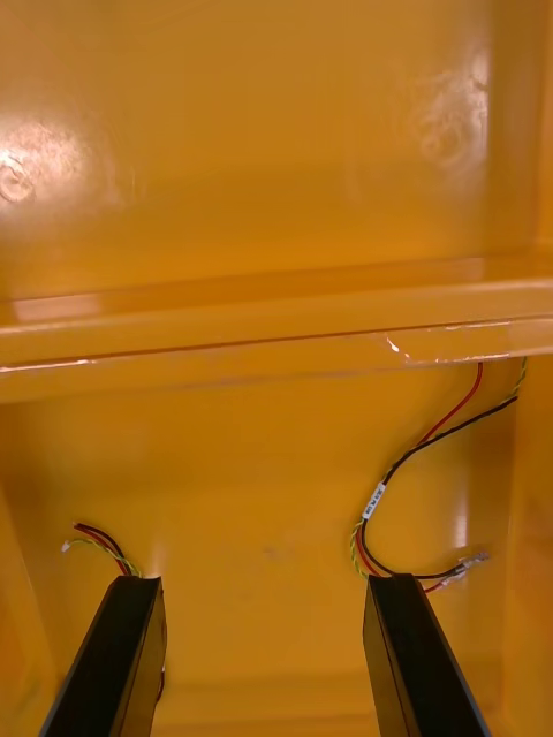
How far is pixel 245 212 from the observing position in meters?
0.22

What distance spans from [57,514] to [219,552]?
0.10 metres

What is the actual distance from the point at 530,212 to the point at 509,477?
0.15 metres

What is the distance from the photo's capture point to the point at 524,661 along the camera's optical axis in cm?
27.3

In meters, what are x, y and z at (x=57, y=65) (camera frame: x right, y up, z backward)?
(-0.096, 0.139, -0.206)

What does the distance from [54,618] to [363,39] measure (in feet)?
1.22

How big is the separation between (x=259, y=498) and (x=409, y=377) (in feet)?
0.36

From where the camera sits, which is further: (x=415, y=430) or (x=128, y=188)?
(x=415, y=430)

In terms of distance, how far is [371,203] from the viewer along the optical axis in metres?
0.22

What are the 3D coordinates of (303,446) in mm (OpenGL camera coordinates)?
(21, -44, -257)

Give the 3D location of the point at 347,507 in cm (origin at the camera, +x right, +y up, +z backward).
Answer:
(4.8, -8.2, -26.8)

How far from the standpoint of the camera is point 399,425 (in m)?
0.25

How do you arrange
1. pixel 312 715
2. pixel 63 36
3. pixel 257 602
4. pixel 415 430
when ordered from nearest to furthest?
pixel 63 36, pixel 415 430, pixel 257 602, pixel 312 715

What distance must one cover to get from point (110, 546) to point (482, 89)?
12.41 inches

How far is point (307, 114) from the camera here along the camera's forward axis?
0.21 m

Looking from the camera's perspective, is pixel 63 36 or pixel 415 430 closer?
pixel 63 36

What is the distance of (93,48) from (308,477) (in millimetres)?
239

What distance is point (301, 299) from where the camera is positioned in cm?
17.3

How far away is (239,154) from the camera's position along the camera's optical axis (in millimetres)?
216

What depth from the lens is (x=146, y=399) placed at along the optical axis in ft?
0.82

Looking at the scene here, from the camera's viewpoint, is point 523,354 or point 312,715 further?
point 312,715

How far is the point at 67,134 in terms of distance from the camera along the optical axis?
8.43 inches

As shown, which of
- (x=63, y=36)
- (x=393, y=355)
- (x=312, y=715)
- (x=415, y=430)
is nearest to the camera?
(x=393, y=355)
